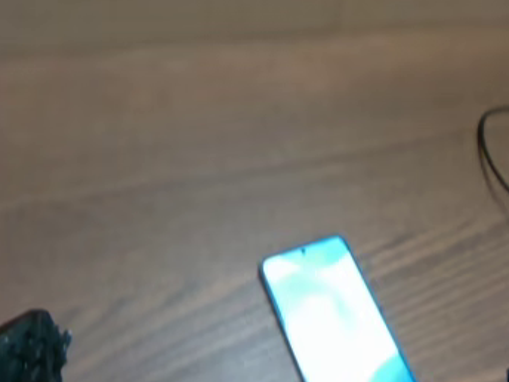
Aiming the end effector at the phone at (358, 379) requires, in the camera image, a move down.
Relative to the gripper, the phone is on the right.
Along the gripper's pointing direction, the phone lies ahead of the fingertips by 0.167 metres.
